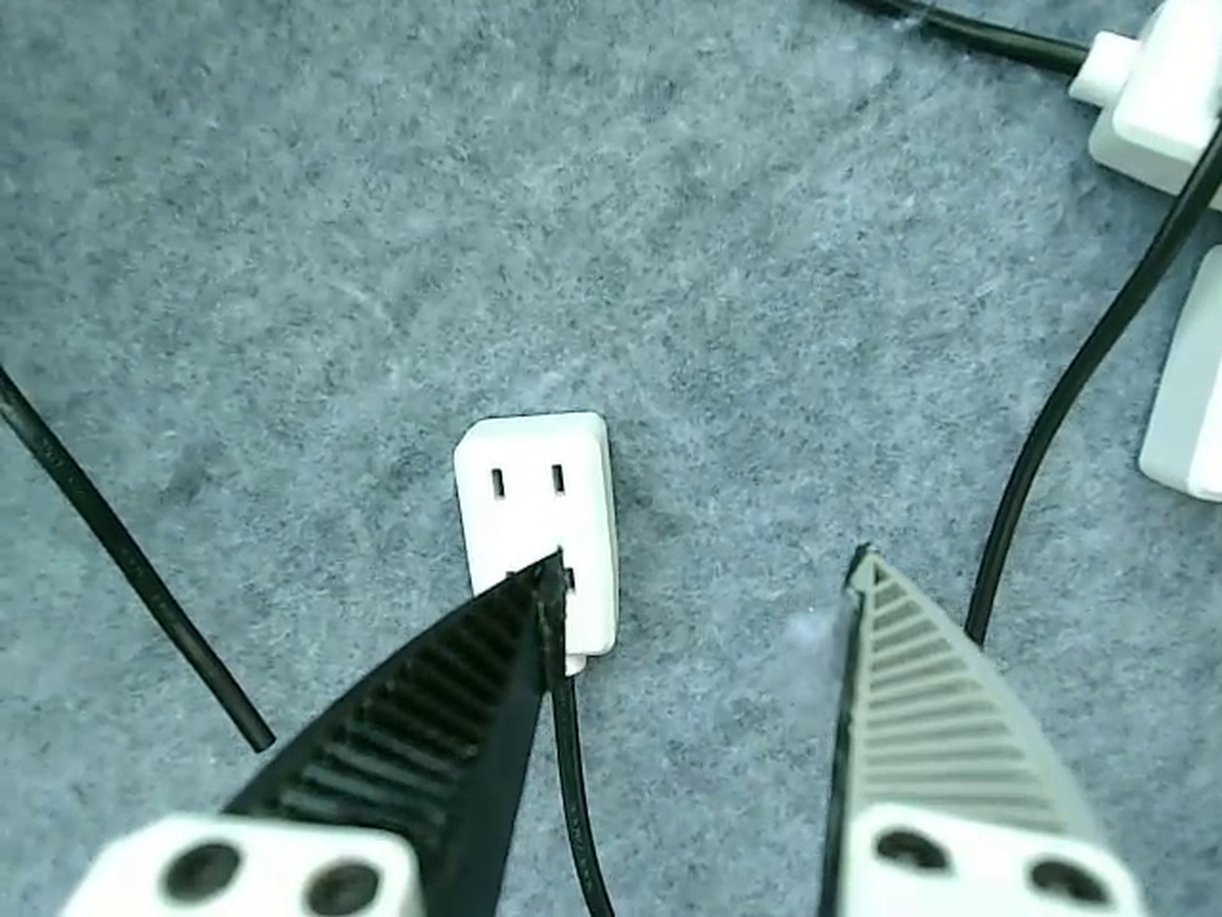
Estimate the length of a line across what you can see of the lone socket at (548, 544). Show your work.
Actual size ≈ 3.1 cm
Edge pixels: (466, 553), (616, 537)
Size in pixels = sqrt((616 - 466)^2 + (553 - 537)^2) = 151 px
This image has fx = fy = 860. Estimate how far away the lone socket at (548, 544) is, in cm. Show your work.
Distance = focal length * actual size / size in pixels = 860 * 3.1 / 151 = 17.7 cm
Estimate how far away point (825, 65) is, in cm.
16.6
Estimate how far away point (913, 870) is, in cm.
7.4
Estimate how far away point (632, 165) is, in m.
0.171
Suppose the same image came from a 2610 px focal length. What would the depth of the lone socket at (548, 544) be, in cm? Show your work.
Distance = focal length * actual size / size in pixels = 2610 * 3.1 / 151 = 53.6 cm
